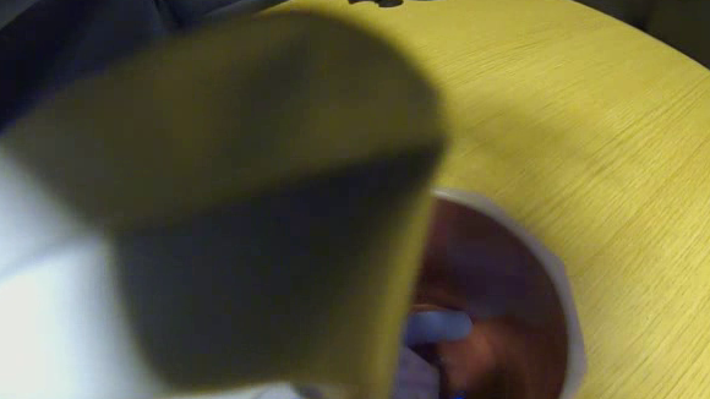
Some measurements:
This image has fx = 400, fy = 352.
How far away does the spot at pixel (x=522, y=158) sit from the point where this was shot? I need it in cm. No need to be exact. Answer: 23cm.
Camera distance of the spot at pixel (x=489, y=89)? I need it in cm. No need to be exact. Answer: 28cm.
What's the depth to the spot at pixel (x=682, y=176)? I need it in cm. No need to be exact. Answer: 20cm.
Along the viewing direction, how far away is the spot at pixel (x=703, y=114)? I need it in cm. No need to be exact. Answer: 23cm.
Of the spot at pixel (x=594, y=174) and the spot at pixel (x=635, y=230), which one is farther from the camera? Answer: The spot at pixel (x=594, y=174).
